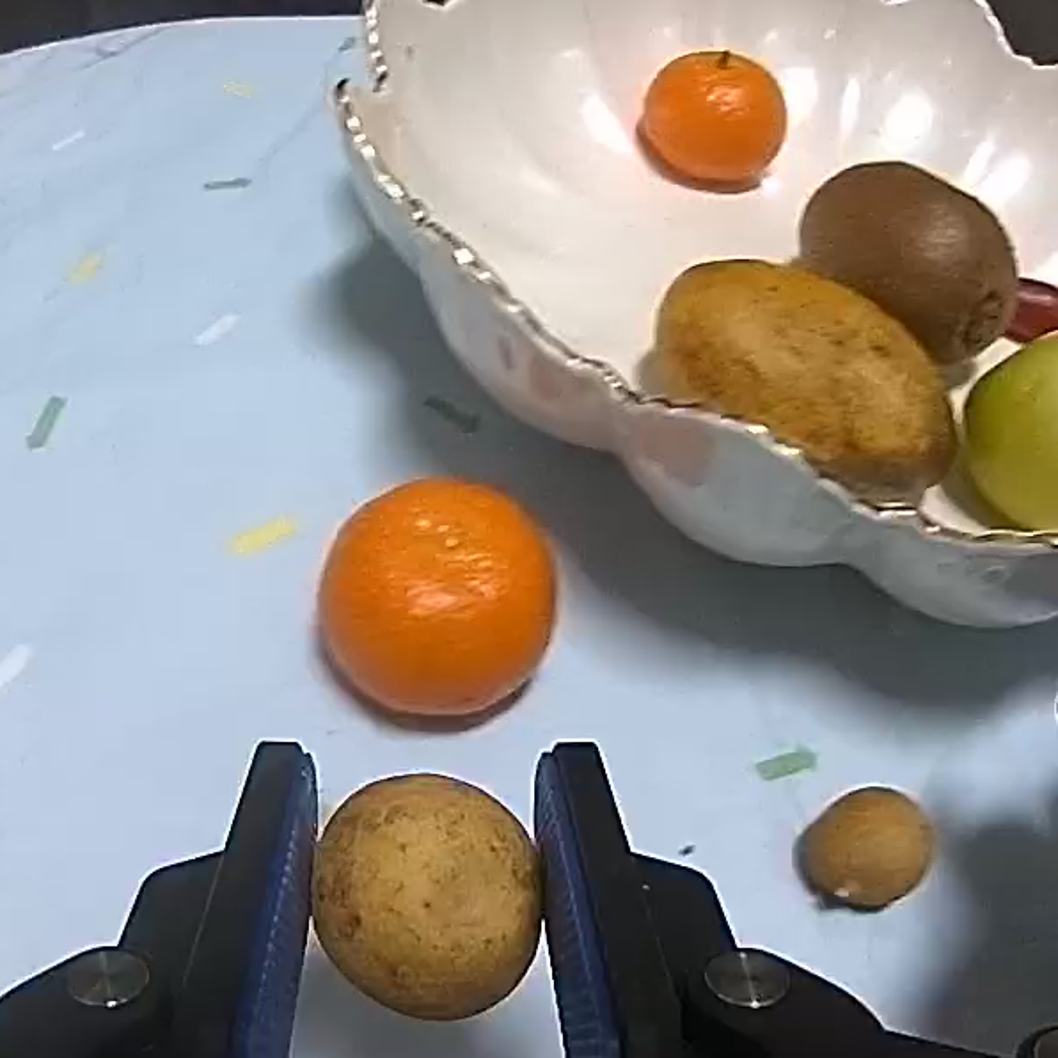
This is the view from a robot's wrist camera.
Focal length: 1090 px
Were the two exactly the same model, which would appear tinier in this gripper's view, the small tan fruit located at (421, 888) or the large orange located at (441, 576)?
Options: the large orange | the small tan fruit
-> the large orange
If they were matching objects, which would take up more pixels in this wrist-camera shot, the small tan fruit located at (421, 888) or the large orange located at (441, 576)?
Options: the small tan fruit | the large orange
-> the small tan fruit
